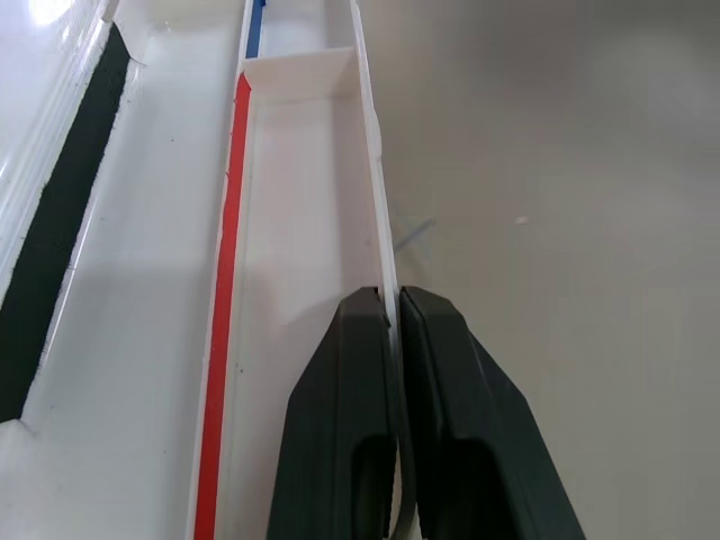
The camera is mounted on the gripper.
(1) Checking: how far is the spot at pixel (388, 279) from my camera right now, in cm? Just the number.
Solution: 10.8
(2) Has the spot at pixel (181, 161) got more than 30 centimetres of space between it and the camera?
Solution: No
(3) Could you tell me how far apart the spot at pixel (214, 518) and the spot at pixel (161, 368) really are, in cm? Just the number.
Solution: 3.6
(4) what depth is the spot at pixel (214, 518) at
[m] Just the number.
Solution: 0.085
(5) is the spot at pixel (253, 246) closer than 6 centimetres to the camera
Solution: No
